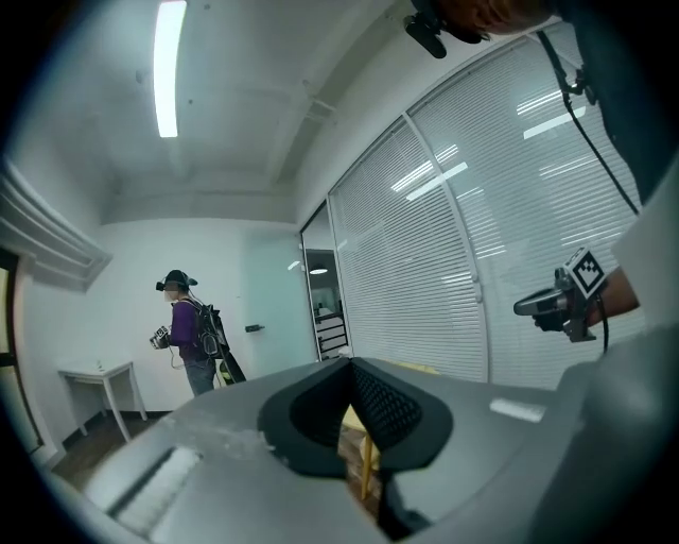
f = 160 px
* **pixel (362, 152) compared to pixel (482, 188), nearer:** pixel (482, 188)
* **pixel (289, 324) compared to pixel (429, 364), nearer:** pixel (429, 364)
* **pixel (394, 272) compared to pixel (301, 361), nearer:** pixel (394, 272)
